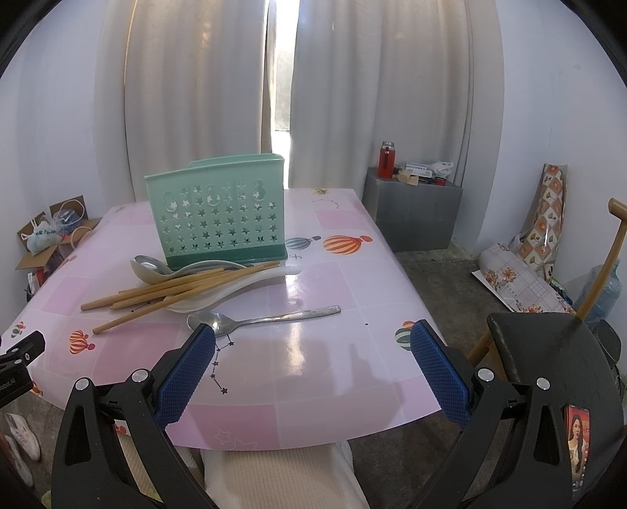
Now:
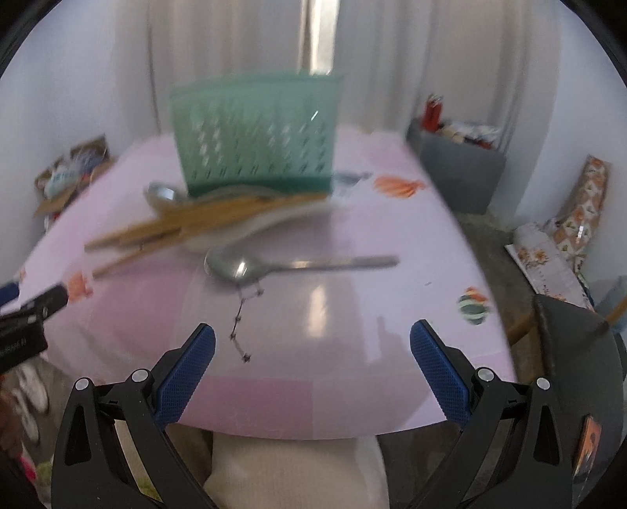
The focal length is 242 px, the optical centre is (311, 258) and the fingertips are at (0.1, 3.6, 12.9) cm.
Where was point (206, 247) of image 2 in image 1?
[187, 310]
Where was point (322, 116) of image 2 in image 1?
[272, 196]
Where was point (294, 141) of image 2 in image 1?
[251, 218]
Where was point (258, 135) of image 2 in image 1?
[221, 214]
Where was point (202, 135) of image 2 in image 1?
[175, 215]
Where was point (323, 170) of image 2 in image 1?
[276, 241]
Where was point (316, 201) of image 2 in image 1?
[272, 267]
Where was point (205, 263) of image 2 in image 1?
[187, 322]
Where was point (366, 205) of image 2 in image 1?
[316, 264]
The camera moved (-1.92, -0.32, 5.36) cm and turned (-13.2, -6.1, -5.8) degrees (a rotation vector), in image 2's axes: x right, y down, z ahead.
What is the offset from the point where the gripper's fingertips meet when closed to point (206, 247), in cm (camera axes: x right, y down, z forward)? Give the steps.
In image 1: (187, 310)
Lens distortion: too large to triangulate
Estimated depth ≈ 19.7 cm
Right of the camera ≈ -9.1 cm
Down from the camera ≈ -1.0 cm
Offset = (right, down, depth) - fingertips = (-9.1, -1.0, 19.7) - (0.1, 3.6, 12.9) = (-9.2, -4.6, 6.8) cm
Would closing now pinch that exact spot? no
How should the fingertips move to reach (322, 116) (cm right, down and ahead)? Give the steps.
In image 1: (272, 196)
Lens distortion: too large to triangulate
Estimated depth ≈ 21.4 cm
Right of the camera ≈ 1.1 cm
Down from the camera ≈ -14.4 cm
Offset = (right, down, depth) - fingertips = (1.1, -14.4, 21.4) - (0.1, 3.6, 12.9) = (1.0, -18.0, 8.5) cm
Would closing now pinch that exact spot? no
